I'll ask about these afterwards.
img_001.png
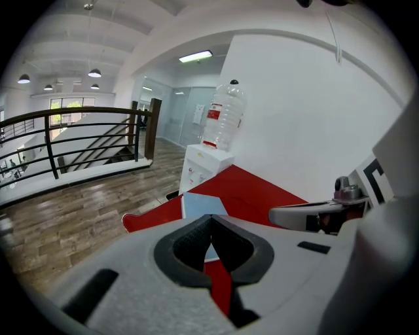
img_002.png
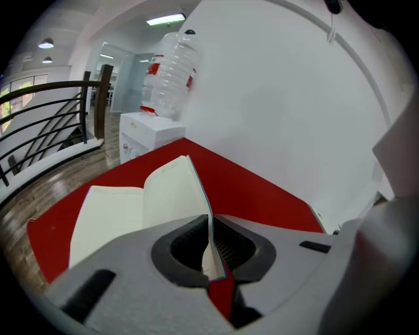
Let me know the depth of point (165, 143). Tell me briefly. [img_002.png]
Roughly 19 inches.
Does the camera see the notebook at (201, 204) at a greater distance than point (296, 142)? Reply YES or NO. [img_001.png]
NO
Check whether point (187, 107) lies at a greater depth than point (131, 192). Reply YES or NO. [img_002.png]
YES
